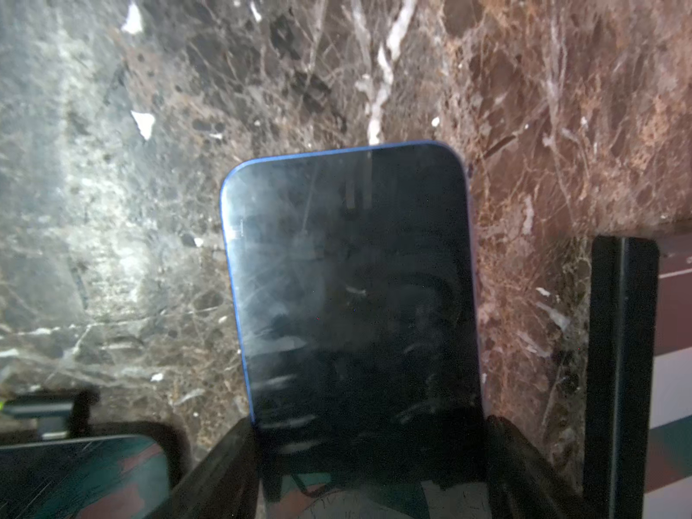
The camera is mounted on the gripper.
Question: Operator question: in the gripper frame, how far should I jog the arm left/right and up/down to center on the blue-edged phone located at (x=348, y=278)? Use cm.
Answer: To center the blue-edged phone located at (x=348, y=278) on the tool axis, the gripper moves 0.7 centimetres left and 4.7 centimetres up.

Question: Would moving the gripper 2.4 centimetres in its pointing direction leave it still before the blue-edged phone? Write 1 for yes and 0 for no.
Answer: 0

